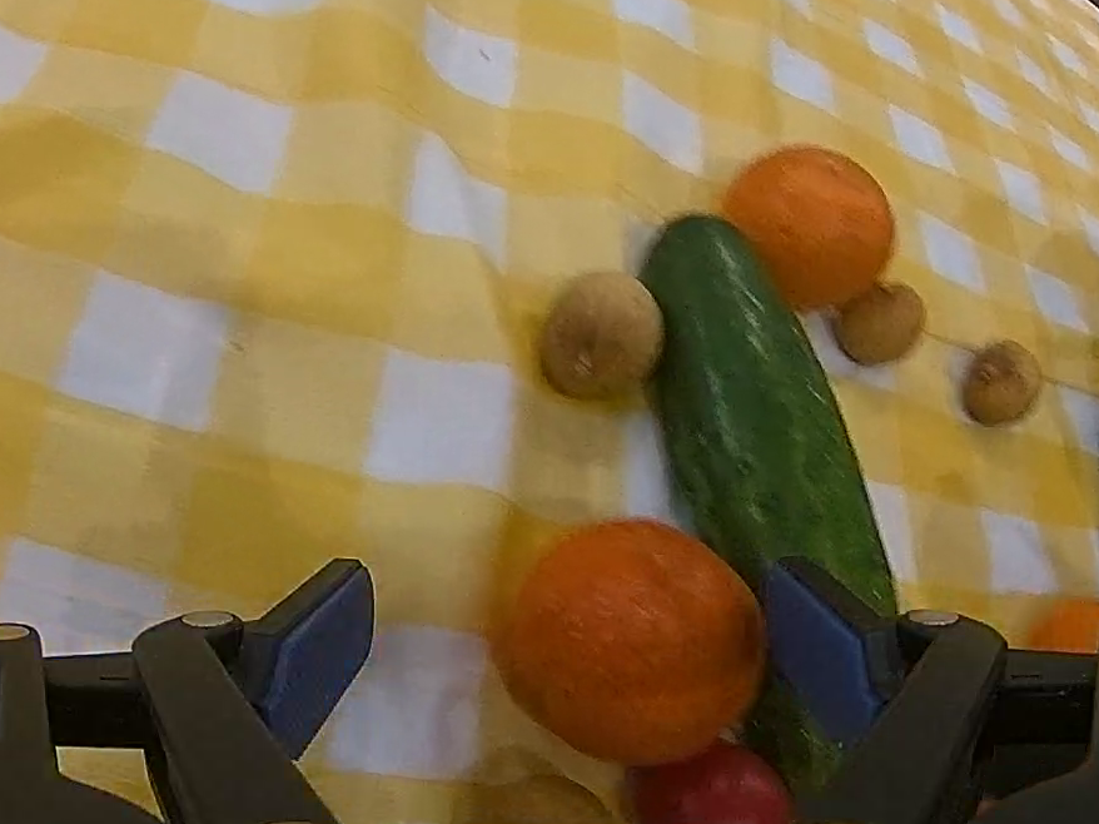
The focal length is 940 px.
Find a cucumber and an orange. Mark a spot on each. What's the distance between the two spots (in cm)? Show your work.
Cucumber: at (754, 431), depth ~ 18.5 cm
Orange: at (628, 639), depth ~ 14.5 cm
Offset in the image plane ~ 4.1 cm
Depth offset = 18.5 - 14.5 = 4.0 cm
Straight-line distance = sqrt(offset in the image plane**2 + depth offset**2) = sqrt(4.1**2 + 4.0**2) = 5.7 cm
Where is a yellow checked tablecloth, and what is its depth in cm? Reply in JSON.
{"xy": [63, 18], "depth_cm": 18.6}
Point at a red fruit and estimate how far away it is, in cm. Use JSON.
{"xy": [710, 784], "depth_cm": 15.5}
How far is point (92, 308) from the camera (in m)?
0.16
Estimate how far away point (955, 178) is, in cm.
33.5
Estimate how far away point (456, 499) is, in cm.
17.5
